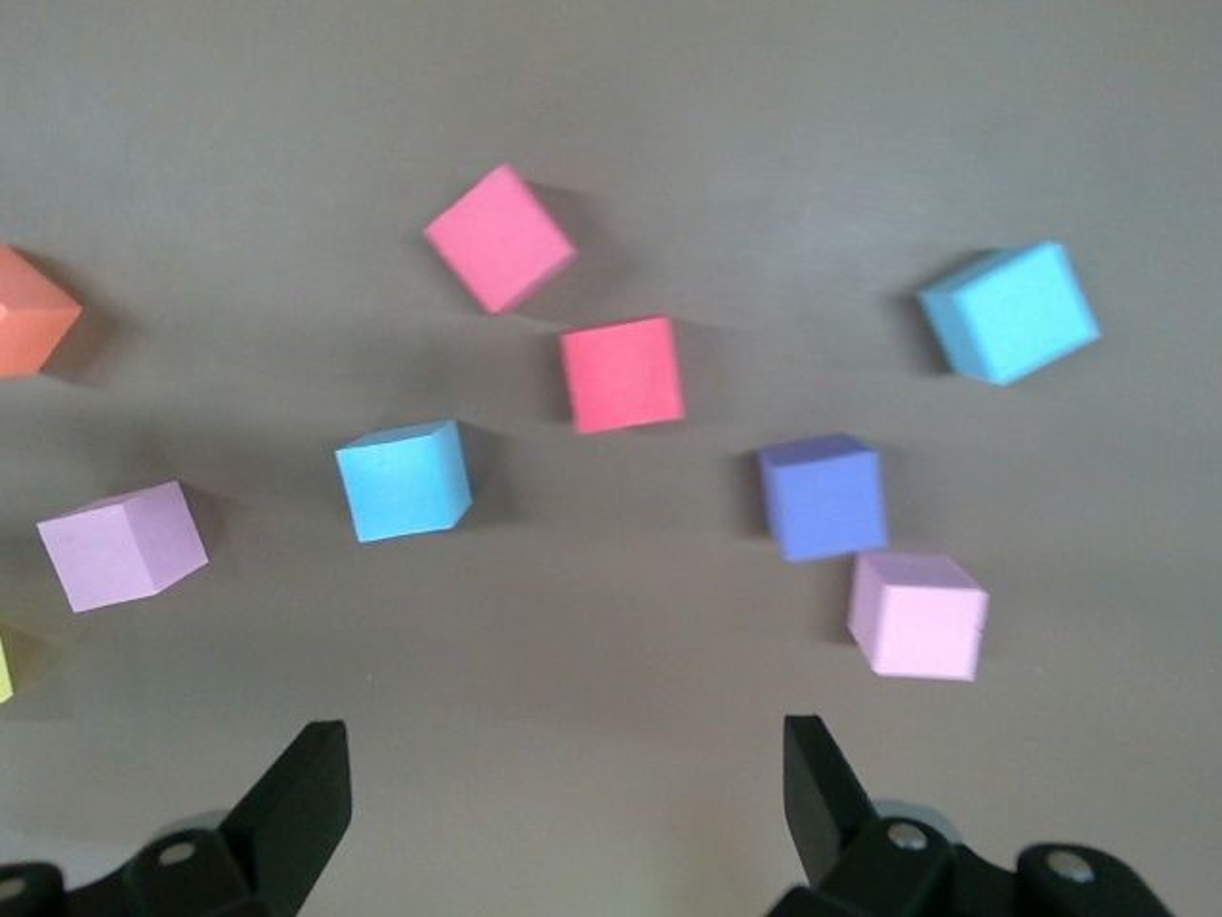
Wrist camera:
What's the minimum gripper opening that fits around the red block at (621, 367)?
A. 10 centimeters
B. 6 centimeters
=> B.
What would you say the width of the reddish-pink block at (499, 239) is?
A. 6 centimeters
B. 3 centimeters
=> A.
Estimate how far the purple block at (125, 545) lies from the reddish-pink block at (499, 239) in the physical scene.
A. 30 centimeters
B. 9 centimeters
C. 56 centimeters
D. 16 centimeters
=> A.
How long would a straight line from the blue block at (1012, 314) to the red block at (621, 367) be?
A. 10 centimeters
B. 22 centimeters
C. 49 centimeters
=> B.
